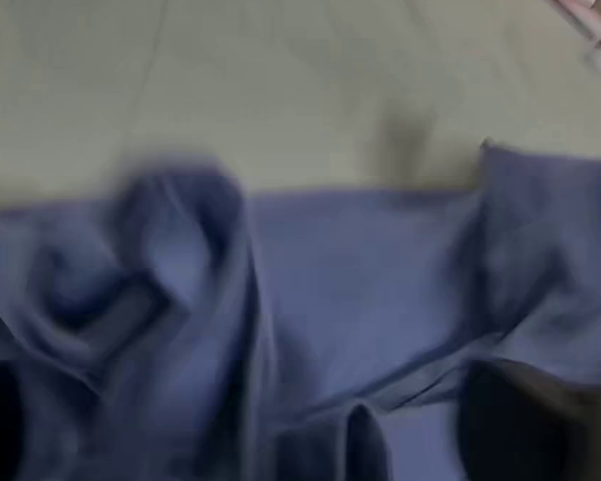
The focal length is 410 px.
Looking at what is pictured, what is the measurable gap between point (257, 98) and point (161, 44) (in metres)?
0.057

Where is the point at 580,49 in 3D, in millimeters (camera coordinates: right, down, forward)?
(256, -154, 284)

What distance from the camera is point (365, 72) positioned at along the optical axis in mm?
193

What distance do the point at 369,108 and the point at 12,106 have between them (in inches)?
6.40

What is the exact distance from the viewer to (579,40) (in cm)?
29.2

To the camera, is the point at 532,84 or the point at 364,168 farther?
the point at 532,84

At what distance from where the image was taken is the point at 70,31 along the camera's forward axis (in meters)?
0.164

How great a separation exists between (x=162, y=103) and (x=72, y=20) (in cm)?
8.2

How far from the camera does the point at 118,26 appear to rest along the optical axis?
171mm

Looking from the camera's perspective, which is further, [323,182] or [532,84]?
[532,84]

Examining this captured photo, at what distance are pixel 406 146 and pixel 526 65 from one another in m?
0.146

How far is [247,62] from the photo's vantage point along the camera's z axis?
17.8cm

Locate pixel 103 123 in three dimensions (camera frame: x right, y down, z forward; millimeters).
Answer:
(-79, -46, 147)

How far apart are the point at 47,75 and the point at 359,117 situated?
0.476ft

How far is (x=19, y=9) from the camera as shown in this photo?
164mm

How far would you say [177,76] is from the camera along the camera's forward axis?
0.540 ft

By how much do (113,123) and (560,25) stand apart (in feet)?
1.238

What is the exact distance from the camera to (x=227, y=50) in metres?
0.178

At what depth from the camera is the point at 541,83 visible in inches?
9.32

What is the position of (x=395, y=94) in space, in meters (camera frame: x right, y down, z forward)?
(0.048, -0.070, 0.191)
